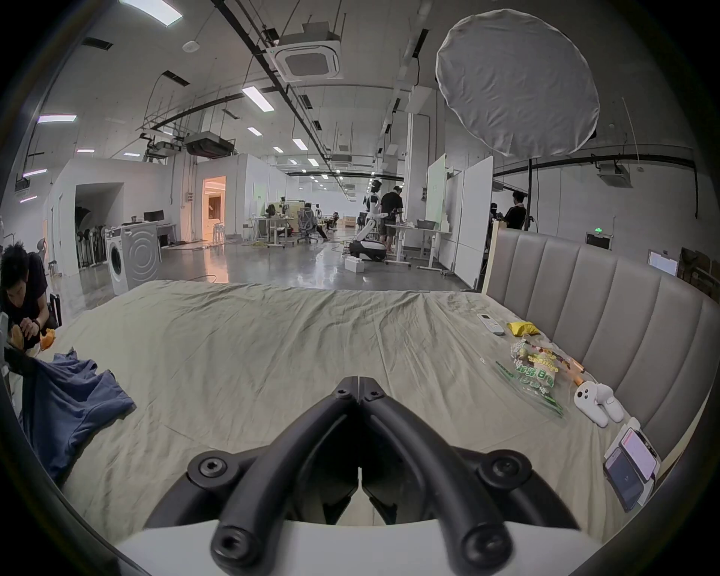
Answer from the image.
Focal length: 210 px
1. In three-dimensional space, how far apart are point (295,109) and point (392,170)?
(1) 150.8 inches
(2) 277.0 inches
(1)
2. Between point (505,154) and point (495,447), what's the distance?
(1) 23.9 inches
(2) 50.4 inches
(2)
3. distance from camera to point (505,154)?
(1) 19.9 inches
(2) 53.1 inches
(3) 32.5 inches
(3)
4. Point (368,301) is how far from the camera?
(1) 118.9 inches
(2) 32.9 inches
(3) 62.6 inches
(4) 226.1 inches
(2)
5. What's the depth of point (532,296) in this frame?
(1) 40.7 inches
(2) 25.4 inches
(2)
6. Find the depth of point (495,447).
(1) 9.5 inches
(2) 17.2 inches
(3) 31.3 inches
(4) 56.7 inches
(1)
